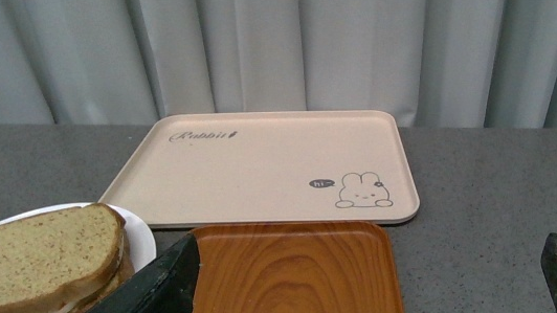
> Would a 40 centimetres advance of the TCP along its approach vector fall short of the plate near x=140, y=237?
No.
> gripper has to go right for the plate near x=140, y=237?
No.
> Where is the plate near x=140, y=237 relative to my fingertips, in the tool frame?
Left by 19.6 centimetres, then down by 21.2 centimetres, then forward by 23.7 centimetres.
